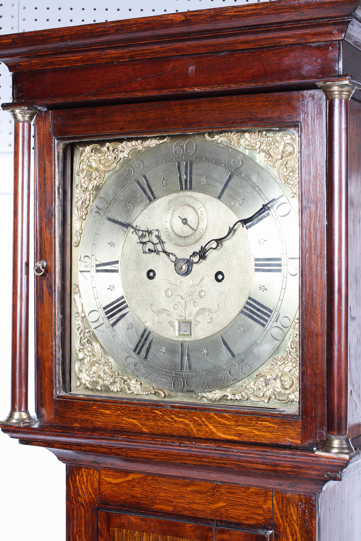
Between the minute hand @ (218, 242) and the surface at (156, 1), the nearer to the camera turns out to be the minute hand @ (218, 242).
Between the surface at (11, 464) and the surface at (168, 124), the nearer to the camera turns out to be the surface at (168, 124).
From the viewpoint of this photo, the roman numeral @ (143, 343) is 117.2 centimetres away.
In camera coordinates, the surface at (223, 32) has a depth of 109.1 centimetres.
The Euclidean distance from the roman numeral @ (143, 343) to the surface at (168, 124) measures 26.6 centimetres.
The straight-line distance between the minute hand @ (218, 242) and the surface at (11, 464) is 57.7 centimetres.
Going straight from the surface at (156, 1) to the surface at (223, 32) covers 36.6 centimetres.
